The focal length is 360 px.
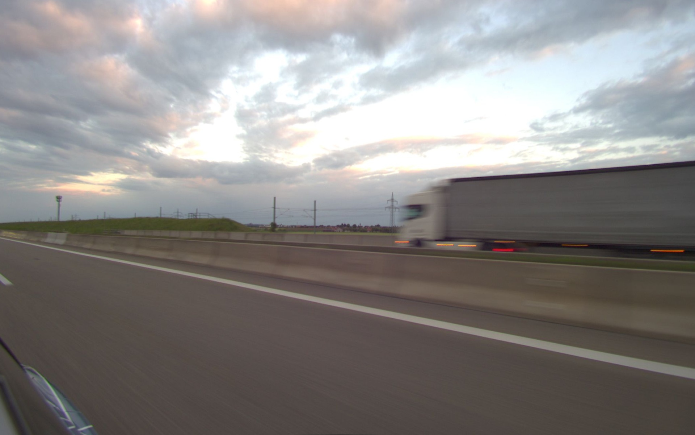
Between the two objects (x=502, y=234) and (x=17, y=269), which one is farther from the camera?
(x=502, y=234)

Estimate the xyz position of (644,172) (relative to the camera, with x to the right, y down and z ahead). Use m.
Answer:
(11.54, -1.62, 13.78)

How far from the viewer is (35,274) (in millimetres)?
10634

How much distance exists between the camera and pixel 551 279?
210 inches

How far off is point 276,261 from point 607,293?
7.18 metres

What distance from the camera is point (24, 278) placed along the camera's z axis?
387 inches

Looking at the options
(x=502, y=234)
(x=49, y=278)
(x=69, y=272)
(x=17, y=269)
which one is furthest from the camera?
(x=502, y=234)

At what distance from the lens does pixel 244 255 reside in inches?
422

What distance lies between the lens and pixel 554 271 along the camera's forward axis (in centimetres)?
536

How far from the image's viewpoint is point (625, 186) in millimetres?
14149

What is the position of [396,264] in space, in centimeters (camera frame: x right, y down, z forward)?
(108, 93, 721)

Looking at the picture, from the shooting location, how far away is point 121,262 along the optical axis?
13471 mm

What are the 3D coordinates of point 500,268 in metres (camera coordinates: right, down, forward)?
(2.57, 0.82, 5.88)

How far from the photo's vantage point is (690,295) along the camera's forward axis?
4.38m

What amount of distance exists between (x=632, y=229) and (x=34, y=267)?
21752 mm

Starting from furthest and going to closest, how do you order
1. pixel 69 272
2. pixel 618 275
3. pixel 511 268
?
pixel 69 272 → pixel 511 268 → pixel 618 275

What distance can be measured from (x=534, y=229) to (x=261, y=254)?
1243 centimetres

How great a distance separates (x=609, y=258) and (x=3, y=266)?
17.6 meters

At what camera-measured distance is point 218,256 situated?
11650 millimetres

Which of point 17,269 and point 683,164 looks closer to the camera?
point 17,269

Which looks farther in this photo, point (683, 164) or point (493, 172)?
point (493, 172)

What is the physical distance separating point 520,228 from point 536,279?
40.0 ft

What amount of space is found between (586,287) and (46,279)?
1214cm
